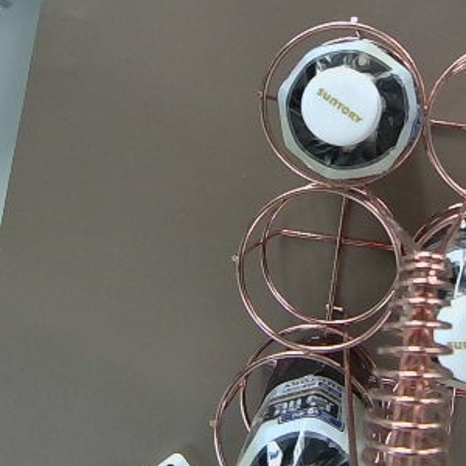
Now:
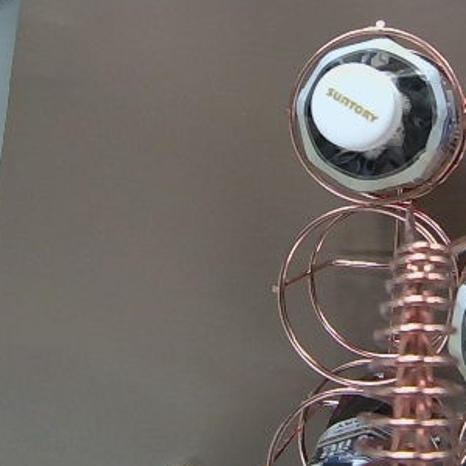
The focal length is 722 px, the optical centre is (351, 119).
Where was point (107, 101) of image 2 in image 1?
[123, 96]
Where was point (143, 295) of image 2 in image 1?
[147, 285]
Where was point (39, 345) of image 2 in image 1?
[42, 329]
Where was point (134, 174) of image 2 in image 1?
[145, 168]
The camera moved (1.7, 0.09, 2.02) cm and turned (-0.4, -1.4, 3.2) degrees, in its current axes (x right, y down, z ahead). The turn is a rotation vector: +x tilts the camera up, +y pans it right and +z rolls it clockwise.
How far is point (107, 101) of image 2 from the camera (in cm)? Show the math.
Match in image 1: (123, 96)
Lens distortion: small
Corrected for the turn = (123, 96) rotated by (0.4, 1.4, -3.2) degrees = (141, 103)
Shift in x = 141 - 107 = 34 px
Pixels from centre = 141 - 351 = -210 px
Depth = (focal length · move right - pixels from centre · move ahead) / shift = (722 · 1.7 - (-210) · 2.02) / 34 = (1227.4 - (-424.2)) / 34 = 1651.6 / 34 = 48.6 cm
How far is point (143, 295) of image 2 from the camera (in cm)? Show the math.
Match in image 1: (147, 285)
Lens distortion: small
Corrected for the turn = (147, 285) rotated by (0.4, 1.4, -3.2) degrees = (176, 289)
Shift in x = 176 - 143 = 33 px
Pixels from centre = 176 - 351 = -175 px
Depth = (focal length · move right - pixels from centre · move ahead) / shift = (722 · 1.7 - (-175) · 2.02) / 33 = (1227.4 - (-353.5)) / 33 = 1580.9 / 33 = 47.9 cm
